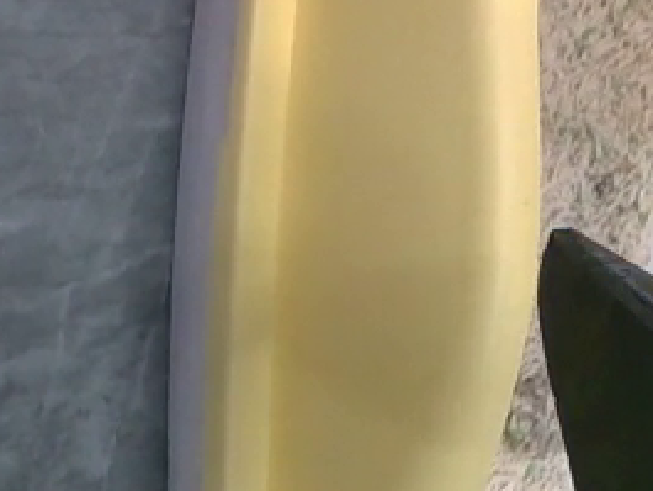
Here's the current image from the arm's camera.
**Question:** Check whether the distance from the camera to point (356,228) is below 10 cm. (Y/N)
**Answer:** N.

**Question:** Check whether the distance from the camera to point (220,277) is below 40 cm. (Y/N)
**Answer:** Y.

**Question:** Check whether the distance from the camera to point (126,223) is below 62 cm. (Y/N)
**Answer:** Y.

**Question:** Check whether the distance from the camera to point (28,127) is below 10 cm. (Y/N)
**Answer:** N.

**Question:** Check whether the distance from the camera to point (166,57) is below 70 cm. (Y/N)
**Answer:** Y.

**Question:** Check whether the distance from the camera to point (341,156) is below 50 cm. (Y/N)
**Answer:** Y.

